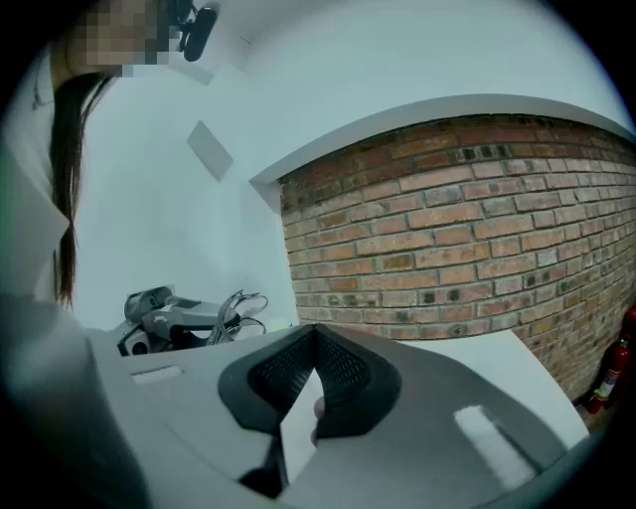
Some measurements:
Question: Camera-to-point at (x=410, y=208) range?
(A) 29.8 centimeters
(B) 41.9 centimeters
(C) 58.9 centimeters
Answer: (B) 41.9 centimeters

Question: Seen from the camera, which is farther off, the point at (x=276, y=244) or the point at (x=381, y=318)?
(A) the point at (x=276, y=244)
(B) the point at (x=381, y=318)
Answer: (A) the point at (x=276, y=244)

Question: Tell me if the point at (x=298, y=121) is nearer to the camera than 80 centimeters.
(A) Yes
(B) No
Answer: (A) Yes

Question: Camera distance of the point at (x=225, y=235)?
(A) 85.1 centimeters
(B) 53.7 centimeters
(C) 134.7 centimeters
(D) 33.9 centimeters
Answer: (B) 53.7 centimeters

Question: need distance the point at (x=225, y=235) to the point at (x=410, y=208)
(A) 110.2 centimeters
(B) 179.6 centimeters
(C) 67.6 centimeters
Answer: (C) 67.6 centimeters

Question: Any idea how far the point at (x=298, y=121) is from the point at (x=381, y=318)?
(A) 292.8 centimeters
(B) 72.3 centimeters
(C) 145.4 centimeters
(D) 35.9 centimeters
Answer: (B) 72.3 centimeters

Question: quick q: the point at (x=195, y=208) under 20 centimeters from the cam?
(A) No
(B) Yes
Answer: (A) No

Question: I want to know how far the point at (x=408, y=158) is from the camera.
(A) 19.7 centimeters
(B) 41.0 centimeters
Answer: (B) 41.0 centimeters

